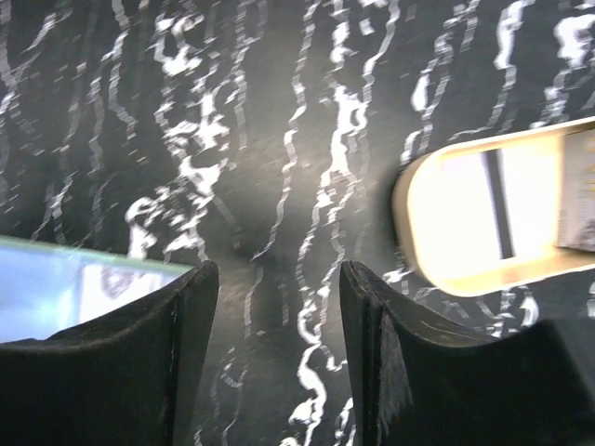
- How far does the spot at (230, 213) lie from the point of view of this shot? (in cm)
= 27.0
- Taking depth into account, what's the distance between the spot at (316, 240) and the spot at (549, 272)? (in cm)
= 16.2
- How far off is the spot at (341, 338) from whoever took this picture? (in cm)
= 28.3
